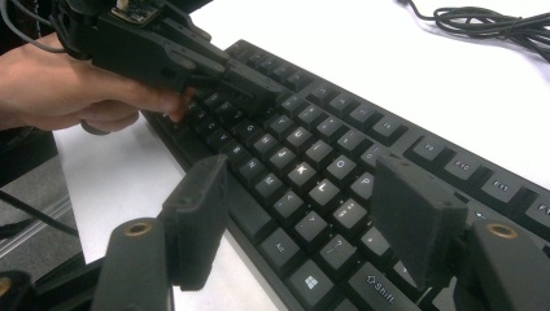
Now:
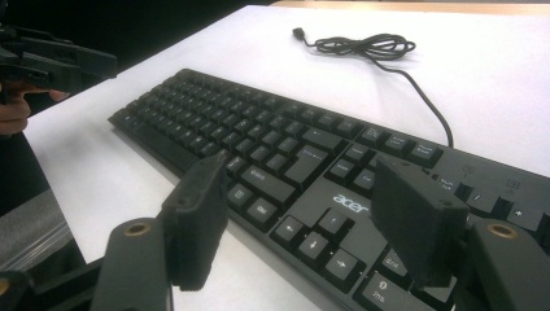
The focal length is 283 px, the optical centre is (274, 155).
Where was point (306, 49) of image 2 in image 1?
[417, 22]
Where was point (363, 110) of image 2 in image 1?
[542, 158]
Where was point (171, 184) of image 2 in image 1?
[227, 242]
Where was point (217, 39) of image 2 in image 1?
out of view
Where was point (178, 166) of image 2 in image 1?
[240, 226]
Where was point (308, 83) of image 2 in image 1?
[427, 86]
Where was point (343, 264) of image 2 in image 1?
out of view
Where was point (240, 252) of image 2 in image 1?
out of view
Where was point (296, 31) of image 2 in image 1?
out of view
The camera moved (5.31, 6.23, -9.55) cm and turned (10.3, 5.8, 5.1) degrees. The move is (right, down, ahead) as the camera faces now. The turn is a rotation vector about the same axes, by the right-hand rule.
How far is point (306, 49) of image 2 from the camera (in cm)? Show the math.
Same point in image 1: (417, 22)
Lens distortion: small
Corrected for the turn = (417, 22) rotated by (-10.3, -5.8, -5.1) degrees = (366, 74)
Disparity in x = 366 − 306 = 60 px
Pixels from centre = 366 − 274 = 92 px
Depth = (focal length × move right − pixels from centre × move ahead) / disparity = (283 × 5.31 − 92 × (-9.55)) / 60 = (1502.73 − (-878.6)) / 60 = 2381.33 / 60 = 39.7 cm
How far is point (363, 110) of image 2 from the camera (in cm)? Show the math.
Same point in image 1: (542, 158)
Lens distortion: small
Corrected for the turn = (542, 158) rotated by (-10.3, -5.8, -5.1) degrees = (496, 186)
Disparity in x = 496 − 363 = 133 px
Pixels from centre = 496 − 274 = 222 px
Depth = (focal length × move right − pixels from centre × move ahead) / disparity = (283 × 5.31 − 222 × (-9.55)) / 133 = (1502.73 − (-2120.1)) / 133 = 3622.83 / 133 = 27.2 cm
